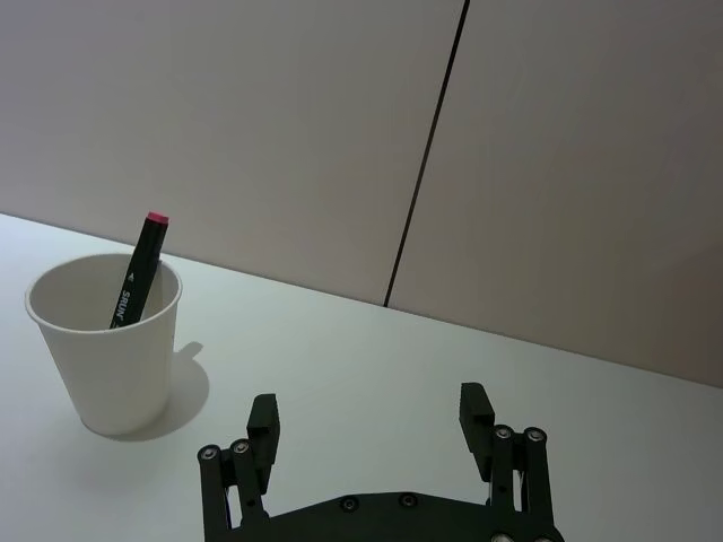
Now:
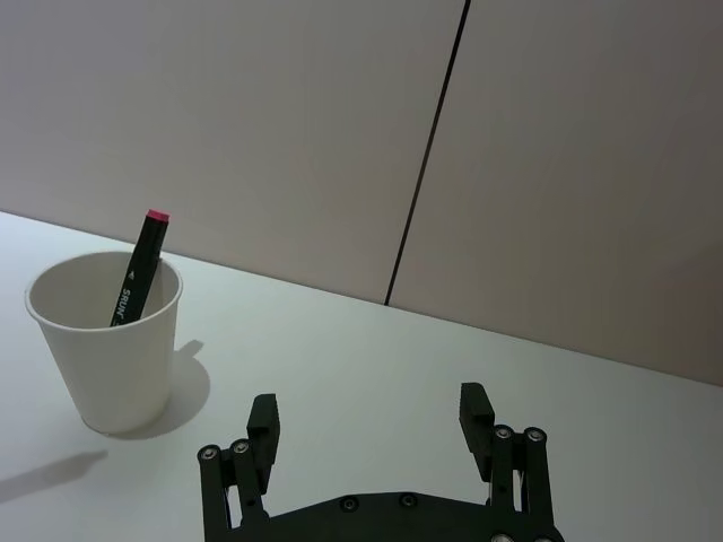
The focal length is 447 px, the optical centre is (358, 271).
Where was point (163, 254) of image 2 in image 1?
[162, 256]
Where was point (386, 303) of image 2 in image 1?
[386, 304]
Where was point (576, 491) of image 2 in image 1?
[576, 492]
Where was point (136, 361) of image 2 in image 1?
[135, 363]
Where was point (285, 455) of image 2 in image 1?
[285, 455]
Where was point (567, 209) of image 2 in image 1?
[566, 210]
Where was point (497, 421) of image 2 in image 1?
[497, 421]
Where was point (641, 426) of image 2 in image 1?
[640, 426]
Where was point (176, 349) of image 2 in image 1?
[176, 351]
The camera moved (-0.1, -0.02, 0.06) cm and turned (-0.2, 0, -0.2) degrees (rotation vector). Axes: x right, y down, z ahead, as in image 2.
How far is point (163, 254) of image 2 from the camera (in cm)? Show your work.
Match in image 1: (162, 256)
Lens distortion: small
Without the rotation = (162, 256) rotated by (0.2, 0, 0.2) degrees = (162, 254)
Shift in x = 162 - 163 = -1 px, too small to triangulate
Depth ≈ 52.6 cm
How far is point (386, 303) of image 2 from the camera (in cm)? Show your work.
Match in image 1: (386, 304)
Lens distortion: small
Without the rotation = (386, 304) rotated by (0.2, 0, 0.2) degrees = (386, 303)
Shift in x = 386 - 386 = 0 px, too small to triangulate
Depth ≈ 52.5 cm
